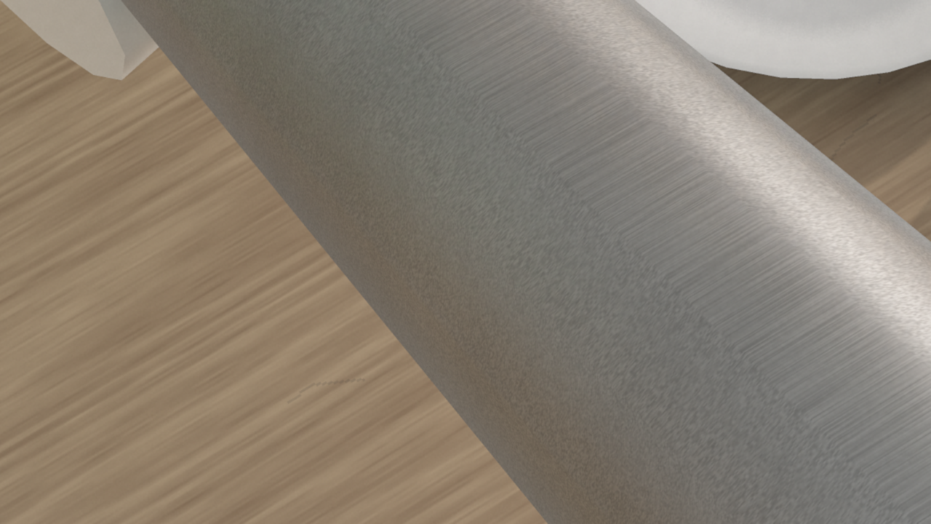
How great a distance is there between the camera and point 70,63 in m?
0.686

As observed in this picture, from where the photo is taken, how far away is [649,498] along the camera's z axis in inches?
11.91

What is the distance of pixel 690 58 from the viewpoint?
36.8 cm

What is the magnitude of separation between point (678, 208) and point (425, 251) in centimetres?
4.8

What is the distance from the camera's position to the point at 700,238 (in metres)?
0.317

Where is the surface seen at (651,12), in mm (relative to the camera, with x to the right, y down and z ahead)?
(55, -73, 673)

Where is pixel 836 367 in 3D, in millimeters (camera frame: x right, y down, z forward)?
(47, 14, 292)

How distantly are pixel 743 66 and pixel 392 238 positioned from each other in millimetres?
320

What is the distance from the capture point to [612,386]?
1.021 ft

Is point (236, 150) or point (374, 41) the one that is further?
point (236, 150)

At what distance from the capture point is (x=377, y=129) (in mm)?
368

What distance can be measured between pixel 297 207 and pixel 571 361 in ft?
0.313

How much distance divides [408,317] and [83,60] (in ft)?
0.687

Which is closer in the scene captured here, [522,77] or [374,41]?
[522,77]

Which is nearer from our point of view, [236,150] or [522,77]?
[522,77]

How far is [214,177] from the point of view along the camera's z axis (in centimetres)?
67.4

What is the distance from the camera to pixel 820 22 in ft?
2.238

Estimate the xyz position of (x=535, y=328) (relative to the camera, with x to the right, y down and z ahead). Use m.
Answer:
(0.010, 0.010, 0.327)

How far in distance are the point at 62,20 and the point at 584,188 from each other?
23.4 cm

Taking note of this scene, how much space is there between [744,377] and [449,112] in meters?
0.082

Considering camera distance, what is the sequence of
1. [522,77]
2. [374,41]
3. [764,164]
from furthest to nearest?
[374,41] > [522,77] > [764,164]

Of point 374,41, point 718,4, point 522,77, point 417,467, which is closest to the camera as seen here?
point 522,77

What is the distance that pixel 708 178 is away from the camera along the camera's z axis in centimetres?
32.6
